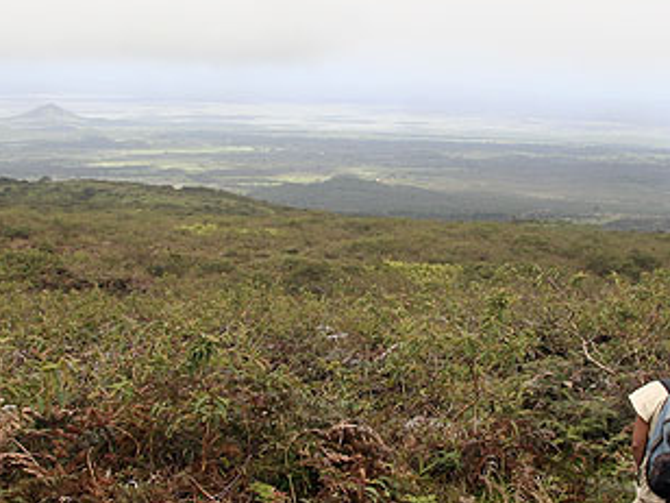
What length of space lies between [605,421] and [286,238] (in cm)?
2853

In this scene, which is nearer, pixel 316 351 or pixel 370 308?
pixel 316 351

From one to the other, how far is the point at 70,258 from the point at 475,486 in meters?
22.7

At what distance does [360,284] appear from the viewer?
2386 centimetres

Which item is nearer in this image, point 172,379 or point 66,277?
point 172,379

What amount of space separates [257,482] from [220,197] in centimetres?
5238

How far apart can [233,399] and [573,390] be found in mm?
4677

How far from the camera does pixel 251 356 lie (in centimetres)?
686

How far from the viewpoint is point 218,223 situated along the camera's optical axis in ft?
136

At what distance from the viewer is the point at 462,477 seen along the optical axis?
7.31 meters

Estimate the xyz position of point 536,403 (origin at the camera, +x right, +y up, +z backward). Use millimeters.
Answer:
(2303, -1743, -8930)

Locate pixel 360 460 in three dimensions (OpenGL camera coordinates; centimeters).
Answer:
(22, -176, -665)

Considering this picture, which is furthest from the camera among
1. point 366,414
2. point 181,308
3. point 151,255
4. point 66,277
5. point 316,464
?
point 151,255

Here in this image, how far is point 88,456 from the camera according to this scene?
5.55 m

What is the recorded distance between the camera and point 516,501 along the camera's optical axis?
6991mm

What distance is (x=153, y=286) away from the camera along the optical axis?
22960mm

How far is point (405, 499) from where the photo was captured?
6.59 meters

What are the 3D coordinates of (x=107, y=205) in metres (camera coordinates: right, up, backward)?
(-14.21, 2.83, -50.49)

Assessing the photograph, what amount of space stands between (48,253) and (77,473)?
2386 centimetres

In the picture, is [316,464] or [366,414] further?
[366,414]

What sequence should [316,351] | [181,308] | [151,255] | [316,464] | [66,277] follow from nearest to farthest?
1. [316,464]
2. [316,351]
3. [181,308]
4. [66,277]
5. [151,255]

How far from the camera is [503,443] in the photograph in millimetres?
7624

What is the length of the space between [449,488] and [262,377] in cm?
196
